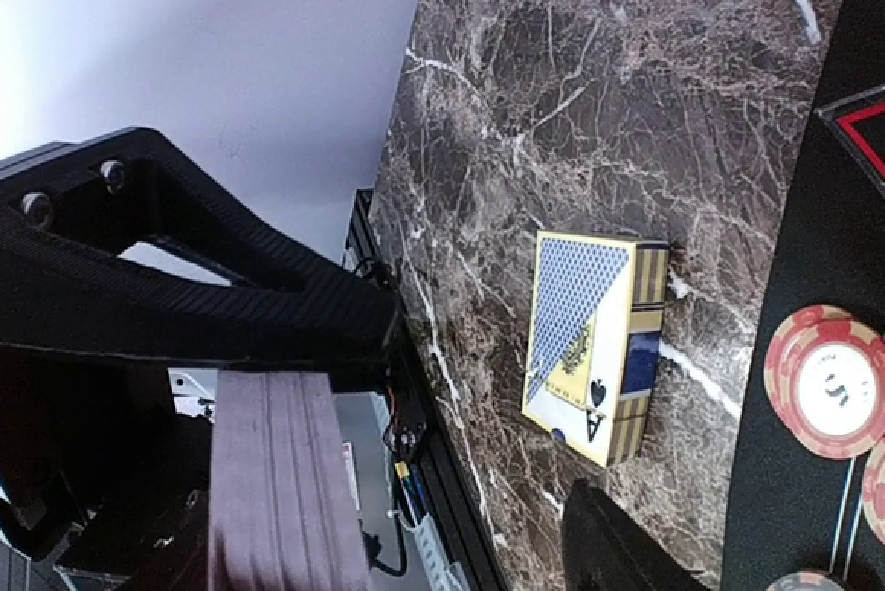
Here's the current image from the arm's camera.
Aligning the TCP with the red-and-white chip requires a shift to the right.
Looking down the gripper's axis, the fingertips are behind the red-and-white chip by 2.2 centimetres.
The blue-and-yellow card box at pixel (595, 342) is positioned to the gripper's right.
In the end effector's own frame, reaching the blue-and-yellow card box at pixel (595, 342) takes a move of 7.2 centimetres to the right, 2.9 centimetres down and 9.9 centimetres forward.
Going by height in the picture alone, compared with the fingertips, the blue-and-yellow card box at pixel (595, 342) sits higher.
